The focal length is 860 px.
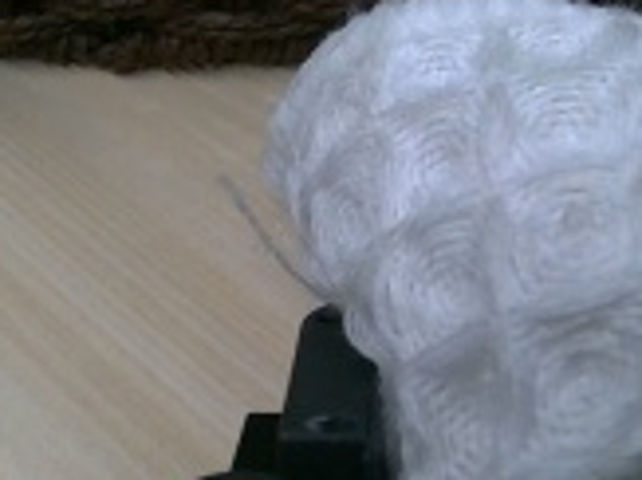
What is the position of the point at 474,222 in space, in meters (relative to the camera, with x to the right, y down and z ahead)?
(0.013, -0.001, 0.073)

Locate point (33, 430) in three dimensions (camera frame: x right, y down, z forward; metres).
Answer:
(-0.053, 0.036, 0.160)

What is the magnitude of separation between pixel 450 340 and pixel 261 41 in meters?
0.151

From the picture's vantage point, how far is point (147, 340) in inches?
6.76

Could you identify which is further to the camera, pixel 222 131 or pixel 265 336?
pixel 222 131

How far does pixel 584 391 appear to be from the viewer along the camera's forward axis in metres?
0.068

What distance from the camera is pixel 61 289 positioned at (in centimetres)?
17.9

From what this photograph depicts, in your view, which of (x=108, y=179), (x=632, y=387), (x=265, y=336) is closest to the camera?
(x=632, y=387)

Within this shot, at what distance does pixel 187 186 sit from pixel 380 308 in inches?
4.89

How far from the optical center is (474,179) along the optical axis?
7.4 centimetres

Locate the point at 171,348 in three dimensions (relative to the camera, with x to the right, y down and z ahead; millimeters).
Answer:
(-29, 22, 170)

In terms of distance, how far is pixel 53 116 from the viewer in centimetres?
20.9

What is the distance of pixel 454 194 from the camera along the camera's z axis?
0.242ft

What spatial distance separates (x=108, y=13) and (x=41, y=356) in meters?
0.082

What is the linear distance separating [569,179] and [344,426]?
0.097 feet

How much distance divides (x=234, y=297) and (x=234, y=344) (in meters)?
0.011

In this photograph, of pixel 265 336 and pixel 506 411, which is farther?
pixel 265 336

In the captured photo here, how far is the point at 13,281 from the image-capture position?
0.594ft

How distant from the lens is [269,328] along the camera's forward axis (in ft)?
0.566

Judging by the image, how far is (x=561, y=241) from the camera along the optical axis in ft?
0.225

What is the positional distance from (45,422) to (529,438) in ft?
0.383

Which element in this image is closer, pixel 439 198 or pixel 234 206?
pixel 439 198

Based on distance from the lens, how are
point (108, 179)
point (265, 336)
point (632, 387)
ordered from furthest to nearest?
1. point (108, 179)
2. point (265, 336)
3. point (632, 387)
